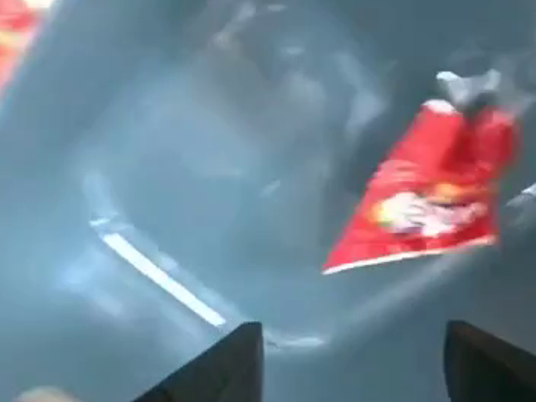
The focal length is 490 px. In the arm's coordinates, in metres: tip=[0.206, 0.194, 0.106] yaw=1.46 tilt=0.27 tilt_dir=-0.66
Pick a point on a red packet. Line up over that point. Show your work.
Red packet: pixel (428, 206)
Spot straight below the gripper: (378, 176)
Offset right in the picture ≈ 0.019 m
Offset up in the picture ≈ -0.011 m
Picture right, in the arm's axes = (cos(yaw), sin(yaw)) = (cos(1.46), sin(1.46)) = (0.111, 0.994)
Picture up, in the arm's axes = (-sin(yaw), cos(yaw)) = (-0.994, 0.111)
Move = offset right × picture right + offset up × picture up = 0.019 × (0.111, 0.994) + (-0.011) × (-0.994, 0.111) = (0.013, 0.018) m
New position = tip + move = (0.206, 0.194) + (0.013, 0.018) = (0.219, 0.212) m
Distance to move = √(0.013² + 0.018²) = 0.022 m
Lined up before the move (within 0.02 m)? 0.022 ≥ 0.02, so no
